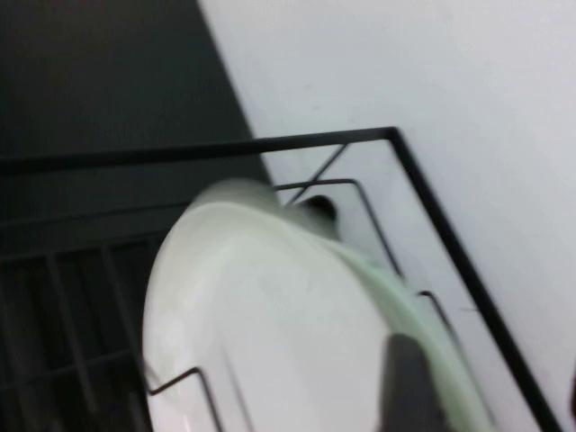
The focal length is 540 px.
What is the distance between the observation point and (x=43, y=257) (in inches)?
12.70

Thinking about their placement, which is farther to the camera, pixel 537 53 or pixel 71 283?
pixel 71 283

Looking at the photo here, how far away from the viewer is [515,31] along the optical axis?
288 mm

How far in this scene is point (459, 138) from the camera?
0.33m

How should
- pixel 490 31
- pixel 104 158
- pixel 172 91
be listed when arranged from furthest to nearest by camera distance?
pixel 172 91 → pixel 490 31 → pixel 104 158

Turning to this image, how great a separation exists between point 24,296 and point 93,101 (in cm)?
15.7

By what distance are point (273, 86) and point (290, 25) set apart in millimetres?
52

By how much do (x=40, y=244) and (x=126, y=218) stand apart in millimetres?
56

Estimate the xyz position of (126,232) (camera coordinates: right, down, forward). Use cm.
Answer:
(-10.5, 0.3, 35.9)

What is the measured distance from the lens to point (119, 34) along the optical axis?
0.43 metres

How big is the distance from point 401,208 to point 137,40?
0.821 ft

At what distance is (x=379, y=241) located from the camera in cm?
39.9

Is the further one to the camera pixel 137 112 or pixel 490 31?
pixel 137 112

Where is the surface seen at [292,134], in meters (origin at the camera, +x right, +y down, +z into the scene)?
(0.005, -0.079, 0.454)

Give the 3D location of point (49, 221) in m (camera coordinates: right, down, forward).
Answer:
(-0.146, -0.004, 0.340)

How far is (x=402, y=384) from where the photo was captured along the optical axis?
0.09 m

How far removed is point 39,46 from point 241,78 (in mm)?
160

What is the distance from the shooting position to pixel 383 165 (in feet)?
1.26

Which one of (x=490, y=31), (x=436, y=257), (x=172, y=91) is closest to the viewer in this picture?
(x=490, y=31)

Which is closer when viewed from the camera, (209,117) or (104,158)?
(104,158)

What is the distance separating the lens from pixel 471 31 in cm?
31.0

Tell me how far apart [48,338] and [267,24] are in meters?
0.30

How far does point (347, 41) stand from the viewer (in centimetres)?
38.9
